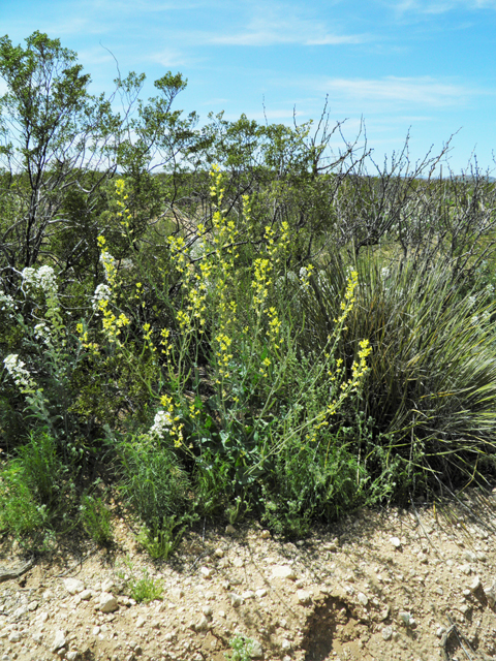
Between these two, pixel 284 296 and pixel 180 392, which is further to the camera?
pixel 284 296

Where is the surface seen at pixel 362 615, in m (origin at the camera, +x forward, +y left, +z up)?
(2.26, -0.56, -1.40)

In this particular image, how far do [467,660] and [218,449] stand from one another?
5.30 ft

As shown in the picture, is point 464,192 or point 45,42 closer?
point 45,42

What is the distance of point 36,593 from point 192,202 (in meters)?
4.47

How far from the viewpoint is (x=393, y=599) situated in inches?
92.0

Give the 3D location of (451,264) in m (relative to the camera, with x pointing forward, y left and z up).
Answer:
(4.51, -2.00, 0.65)

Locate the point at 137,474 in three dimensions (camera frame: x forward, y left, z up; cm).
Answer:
(269, 65, -85)

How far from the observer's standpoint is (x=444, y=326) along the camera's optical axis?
3.51 metres

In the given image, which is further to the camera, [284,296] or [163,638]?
[284,296]

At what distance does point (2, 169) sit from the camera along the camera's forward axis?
4902mm

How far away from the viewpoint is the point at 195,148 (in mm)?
4688

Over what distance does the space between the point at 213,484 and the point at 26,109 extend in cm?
340

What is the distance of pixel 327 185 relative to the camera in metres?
4.68

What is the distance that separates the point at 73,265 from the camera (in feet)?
14.5

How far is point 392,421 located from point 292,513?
0.94 metres

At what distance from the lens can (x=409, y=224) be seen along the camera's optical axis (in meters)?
5.90

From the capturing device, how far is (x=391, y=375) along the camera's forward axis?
10.1 feet

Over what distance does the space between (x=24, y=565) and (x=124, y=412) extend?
1210 mm

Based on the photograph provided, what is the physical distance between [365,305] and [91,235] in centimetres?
256

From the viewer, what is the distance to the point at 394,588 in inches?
93.9

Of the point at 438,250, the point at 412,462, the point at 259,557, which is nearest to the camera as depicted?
the point at 259,557

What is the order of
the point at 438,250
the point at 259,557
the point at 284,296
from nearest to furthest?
the point at 259,557 → the point at 284,296 → the point at 438,250
